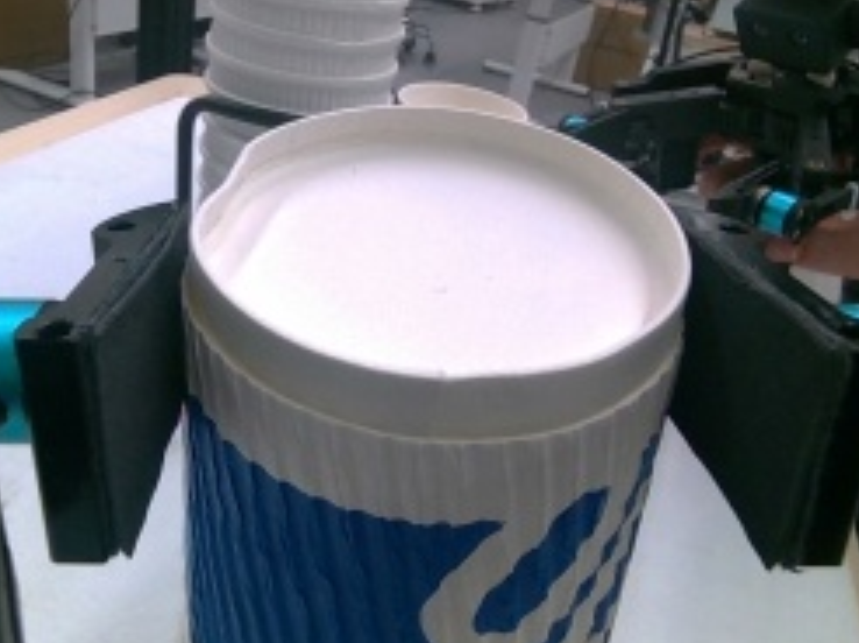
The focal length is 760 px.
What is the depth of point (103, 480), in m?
0.076
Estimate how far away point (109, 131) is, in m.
0.588
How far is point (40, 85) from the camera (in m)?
2.301
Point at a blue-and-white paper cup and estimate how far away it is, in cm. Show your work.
Location: (438, 274)
Opposite edges: (193, 387), (668, 387)
Span in the image = 668 − 193 = 475 px
Physical span ≈ 5.3 cm
Depth = focal length × physical span / span in the image = 760 × 5.3 / 475 = 8.5 cm
